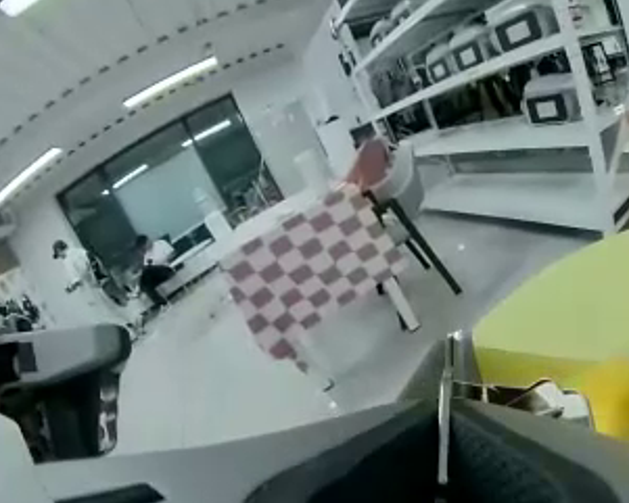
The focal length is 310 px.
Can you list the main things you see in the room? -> Checkered cloth, table, chair, shelves, people, window, ceiling lights
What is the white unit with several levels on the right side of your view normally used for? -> It is normally used for storing and displaying items.
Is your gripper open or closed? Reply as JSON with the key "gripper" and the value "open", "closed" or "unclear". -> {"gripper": "unclear"}
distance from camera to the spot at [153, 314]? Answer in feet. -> about 17.2 ft
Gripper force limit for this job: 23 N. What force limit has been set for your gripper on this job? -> 23 N
